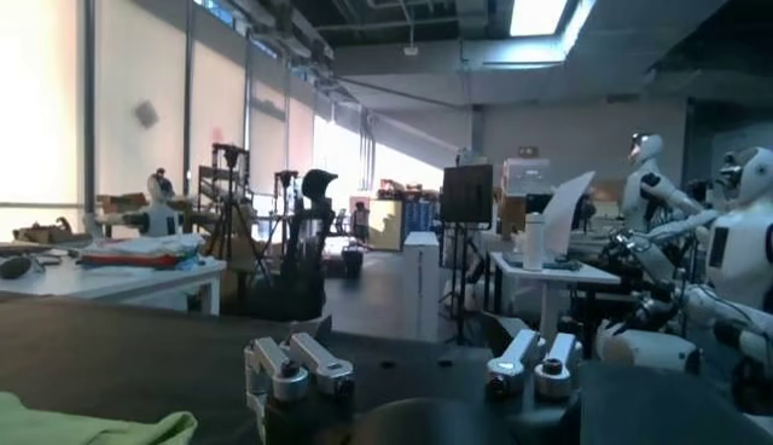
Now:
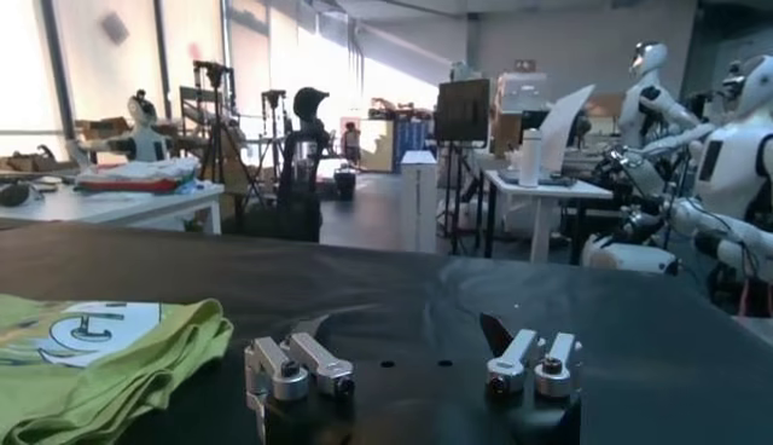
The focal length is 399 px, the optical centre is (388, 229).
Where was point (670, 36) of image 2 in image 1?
[666, 128]
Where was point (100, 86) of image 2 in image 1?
[125, 164]
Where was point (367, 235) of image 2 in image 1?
[372, 314]
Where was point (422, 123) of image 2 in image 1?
[429, 204]
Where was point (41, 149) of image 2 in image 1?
[60, 221]
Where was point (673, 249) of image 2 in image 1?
[692, 338]
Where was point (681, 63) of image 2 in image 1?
[679, 152]
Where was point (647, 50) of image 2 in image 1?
[644, 140]
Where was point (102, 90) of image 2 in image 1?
[126, 168]
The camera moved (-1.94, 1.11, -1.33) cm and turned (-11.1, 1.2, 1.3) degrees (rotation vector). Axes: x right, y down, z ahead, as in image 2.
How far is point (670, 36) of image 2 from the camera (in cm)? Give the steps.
Match in image 1: (666, 128)
Lens distortion: small
With the camera's turn undone = (666, 128) rotated by (11.1, -1.2, -1.3) degrees = (670, 36)
Parallax in x = 670 − 670 = 0 px, too small to triangulate
Estimated depth ≈ 656.8 cm
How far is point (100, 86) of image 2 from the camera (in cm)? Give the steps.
Match in image 1: (125, 164)
Lens distortion: small
With the camera's turn undone = (125, 164) rotated by (11.1, -1.2, -1.3) degrees = (96, 86)
Parallax in x = 96 − 100 = -4 px, too small to triangulate
Estimated depth ≈ 402.7 cm
